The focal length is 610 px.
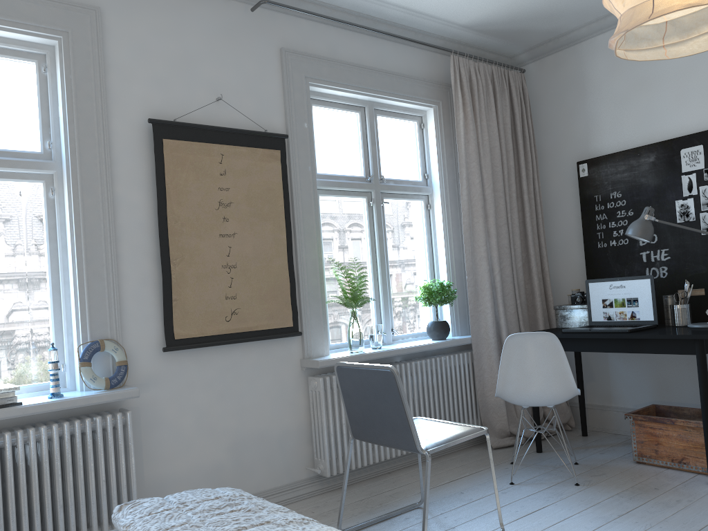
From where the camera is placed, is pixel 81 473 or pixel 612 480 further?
pixel 612 480

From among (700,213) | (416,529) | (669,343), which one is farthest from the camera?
(700,213)

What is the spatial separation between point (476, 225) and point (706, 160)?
4.62 feet

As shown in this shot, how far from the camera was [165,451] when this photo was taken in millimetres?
2954

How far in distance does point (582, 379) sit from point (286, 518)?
10.9 ft

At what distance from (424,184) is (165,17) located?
2.00m

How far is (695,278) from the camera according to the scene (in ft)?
12.3

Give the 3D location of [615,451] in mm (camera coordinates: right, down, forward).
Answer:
(1625, 1082, 3806)

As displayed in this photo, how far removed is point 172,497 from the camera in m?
1.60

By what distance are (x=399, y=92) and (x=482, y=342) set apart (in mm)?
1745

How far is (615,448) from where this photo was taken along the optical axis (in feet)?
12.7

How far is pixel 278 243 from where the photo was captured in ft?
11.1

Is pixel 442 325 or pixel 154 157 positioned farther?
pixel 442 325

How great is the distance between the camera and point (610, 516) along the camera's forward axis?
2.77m

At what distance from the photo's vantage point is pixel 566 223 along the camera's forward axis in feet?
14.7

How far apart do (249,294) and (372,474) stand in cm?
133

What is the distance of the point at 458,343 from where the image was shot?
398cm

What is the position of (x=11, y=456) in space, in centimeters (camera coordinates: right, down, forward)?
(-136, 71, 243)

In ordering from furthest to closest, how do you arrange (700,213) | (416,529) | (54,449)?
1. (700,213)
2. (416,529)
3. (54,449)

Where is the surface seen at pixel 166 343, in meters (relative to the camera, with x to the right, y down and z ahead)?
(-0.90, 0.32, 2.97)

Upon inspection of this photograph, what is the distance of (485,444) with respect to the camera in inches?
166

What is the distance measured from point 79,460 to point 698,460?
10.1 feet

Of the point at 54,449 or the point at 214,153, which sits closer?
the point at 54,449
